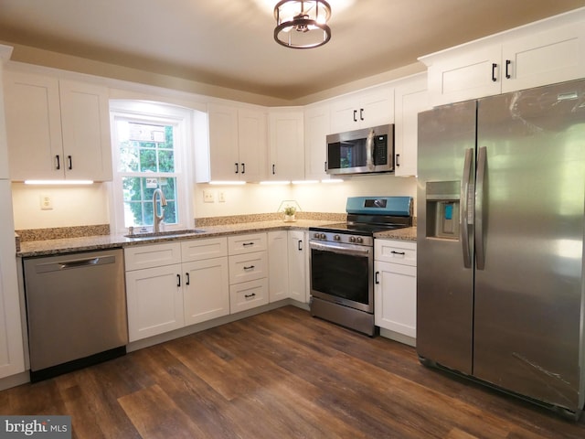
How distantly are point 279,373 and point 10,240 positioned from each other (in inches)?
79.2

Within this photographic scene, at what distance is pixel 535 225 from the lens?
6.28 feet

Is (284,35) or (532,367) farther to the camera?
(284,35)

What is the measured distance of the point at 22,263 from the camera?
2.29 metres

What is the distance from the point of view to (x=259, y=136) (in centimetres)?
393

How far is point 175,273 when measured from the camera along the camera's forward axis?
2988 millimetres

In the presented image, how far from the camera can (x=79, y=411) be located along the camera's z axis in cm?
203

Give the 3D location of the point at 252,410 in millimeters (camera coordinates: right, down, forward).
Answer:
(-237, 1136, 2027)

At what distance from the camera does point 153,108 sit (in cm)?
338

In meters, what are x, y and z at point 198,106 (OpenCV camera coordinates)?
(-0.96, -1.15, 3.47)

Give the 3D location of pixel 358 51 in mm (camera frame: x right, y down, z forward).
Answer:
(580, -1468, 2979)

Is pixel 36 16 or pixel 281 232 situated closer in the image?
pixel 36 16

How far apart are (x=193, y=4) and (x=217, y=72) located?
4.22 feet

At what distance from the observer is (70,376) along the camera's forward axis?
244 centimetres

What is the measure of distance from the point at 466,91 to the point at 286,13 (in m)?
1.31

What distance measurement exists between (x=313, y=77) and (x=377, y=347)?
2752 millimetres

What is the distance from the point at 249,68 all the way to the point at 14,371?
3.08 metres

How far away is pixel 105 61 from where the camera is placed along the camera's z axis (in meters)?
3.09

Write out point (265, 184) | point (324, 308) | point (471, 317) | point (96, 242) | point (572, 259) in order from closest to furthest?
point (572, 259) < point (471, 317) < point (96, 242) < point (324, 308) < point (265, 184)

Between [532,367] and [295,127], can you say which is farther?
[295,127]

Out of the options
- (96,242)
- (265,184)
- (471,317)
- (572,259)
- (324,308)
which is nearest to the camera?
(572,259)

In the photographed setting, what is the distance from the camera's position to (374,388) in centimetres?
223

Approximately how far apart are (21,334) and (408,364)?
271 centimetres
